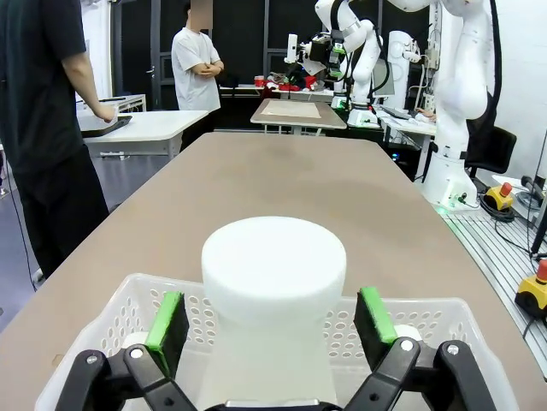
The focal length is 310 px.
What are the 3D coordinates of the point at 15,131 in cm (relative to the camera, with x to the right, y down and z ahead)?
(-77.5, -24.2, 68.1)

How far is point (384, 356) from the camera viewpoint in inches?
3.66

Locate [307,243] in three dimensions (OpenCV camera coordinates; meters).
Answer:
(0.012, 0.011, 0.108)

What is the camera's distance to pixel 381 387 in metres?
0.075

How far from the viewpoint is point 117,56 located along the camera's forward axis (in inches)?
170.07

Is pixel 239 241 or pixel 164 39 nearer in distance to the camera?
pixel 239 241

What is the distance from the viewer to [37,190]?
0.793 m

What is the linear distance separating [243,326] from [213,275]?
0.019 metres

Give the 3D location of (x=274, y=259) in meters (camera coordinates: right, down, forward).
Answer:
(0.001, 0.016, 0.099)

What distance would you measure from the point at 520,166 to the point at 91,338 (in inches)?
133.53

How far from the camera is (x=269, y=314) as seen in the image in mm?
87

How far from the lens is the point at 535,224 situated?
0.741 metres

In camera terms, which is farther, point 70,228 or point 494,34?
point 70,228

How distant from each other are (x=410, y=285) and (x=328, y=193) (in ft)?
0.935

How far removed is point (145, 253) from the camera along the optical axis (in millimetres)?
390

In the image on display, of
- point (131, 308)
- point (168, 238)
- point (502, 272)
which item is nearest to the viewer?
point (131, 308)

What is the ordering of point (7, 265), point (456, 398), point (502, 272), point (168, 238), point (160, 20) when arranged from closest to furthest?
point (456, 398) < point (168, 238) < point (502, 272) < point (7, 265) < point (160, 20)

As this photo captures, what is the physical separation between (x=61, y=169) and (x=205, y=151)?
471mm

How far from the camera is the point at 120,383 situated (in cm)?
8.5

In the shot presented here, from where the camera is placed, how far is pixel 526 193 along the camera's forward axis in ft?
2.791

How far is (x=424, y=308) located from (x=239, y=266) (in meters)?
0.192

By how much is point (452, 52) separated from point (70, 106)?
463.0 cm

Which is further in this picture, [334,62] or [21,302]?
[21,302]
